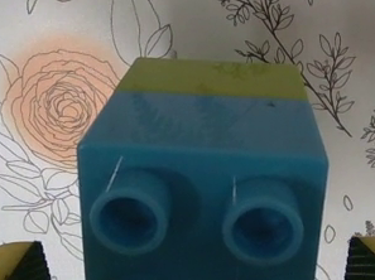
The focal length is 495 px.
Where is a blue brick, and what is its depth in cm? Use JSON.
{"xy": [206, 240], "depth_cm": 6.3}
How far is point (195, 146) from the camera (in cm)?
6.1
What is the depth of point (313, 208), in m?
0.060
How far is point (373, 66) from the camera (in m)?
0.133
